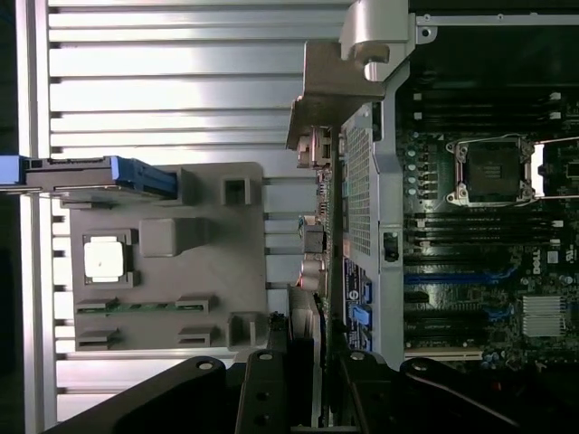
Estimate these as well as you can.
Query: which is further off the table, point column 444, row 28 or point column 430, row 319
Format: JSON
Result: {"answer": "point column 444, row 28"}
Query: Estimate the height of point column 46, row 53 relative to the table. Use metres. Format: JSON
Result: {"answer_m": 0.000}
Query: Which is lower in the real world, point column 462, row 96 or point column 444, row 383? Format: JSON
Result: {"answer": "point column 462, row 96"}
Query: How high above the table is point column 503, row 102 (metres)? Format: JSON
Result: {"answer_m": 0.021}
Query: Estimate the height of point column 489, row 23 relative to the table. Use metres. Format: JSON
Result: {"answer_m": 0.166}
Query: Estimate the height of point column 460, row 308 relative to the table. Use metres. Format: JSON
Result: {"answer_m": 0.017}
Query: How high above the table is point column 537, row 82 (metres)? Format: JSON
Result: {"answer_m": 0.031}
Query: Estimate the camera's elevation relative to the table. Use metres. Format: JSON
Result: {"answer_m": 0.406}
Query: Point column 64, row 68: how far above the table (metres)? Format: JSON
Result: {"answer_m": 0.000}
